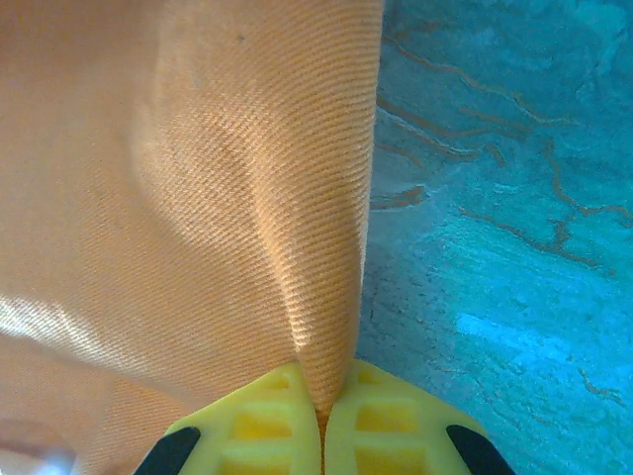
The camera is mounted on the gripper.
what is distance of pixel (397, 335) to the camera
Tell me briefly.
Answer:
Roughly 14.8 centimeters.
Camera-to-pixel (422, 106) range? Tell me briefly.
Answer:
Depth: 12.4 centimeters.
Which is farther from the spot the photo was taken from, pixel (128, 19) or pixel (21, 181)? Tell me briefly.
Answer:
Pixel (21, 181), by depth.
